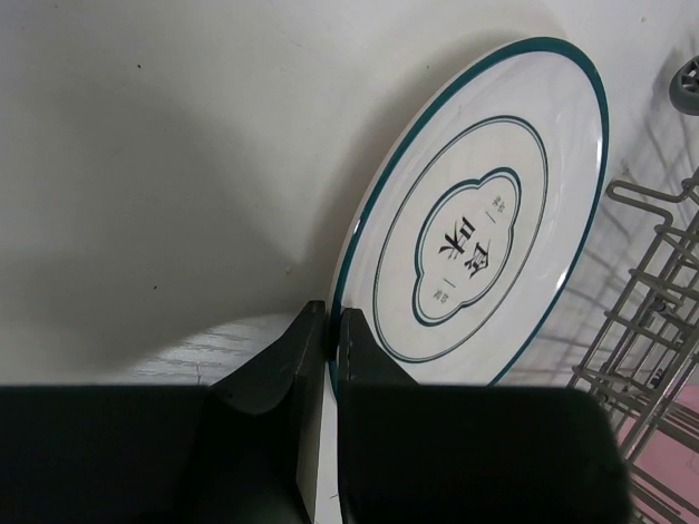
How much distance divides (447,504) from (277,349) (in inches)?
2.98

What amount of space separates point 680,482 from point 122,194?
0.693 meters

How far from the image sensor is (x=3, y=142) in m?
0.082

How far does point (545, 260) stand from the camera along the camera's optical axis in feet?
0.813

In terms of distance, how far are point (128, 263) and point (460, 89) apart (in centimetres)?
11.6

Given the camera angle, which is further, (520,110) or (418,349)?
(418,349)

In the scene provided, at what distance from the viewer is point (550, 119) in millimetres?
190

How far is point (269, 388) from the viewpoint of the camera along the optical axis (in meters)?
0.077

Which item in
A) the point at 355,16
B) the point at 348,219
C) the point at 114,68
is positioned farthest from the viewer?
the point at 348,219

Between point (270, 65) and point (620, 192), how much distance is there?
272 mm

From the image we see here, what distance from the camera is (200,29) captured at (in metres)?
0.095

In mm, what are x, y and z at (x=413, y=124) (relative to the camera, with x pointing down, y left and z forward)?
(-45, -21, 142)

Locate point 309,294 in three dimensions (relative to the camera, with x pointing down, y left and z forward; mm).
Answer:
(11, 14, 150)

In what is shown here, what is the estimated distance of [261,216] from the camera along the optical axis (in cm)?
12.5

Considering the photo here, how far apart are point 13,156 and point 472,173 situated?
5.73 inches

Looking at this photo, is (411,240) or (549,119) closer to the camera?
(411,240)

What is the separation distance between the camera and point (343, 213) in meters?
0.144

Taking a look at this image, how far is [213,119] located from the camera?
0.105 m

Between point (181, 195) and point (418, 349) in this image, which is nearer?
point (181, 195)

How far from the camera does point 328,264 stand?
0.149m

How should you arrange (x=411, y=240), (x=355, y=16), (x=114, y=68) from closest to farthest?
(x=114, y=68), (x=355, y=16), (x=411, y=240)

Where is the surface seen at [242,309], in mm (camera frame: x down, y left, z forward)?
(15, 33, 135)

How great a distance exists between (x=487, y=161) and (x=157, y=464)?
0.171m
